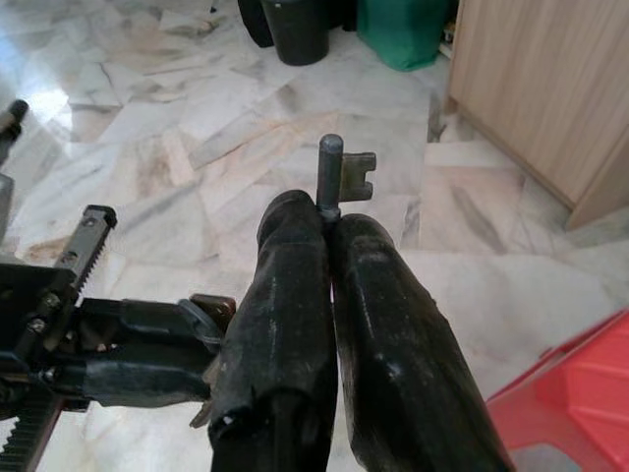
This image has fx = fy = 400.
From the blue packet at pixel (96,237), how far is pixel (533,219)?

This image doesn't seem to have a blue packet in it.

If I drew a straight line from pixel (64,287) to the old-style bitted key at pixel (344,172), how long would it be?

140 mm.

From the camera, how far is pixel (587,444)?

391 mm.

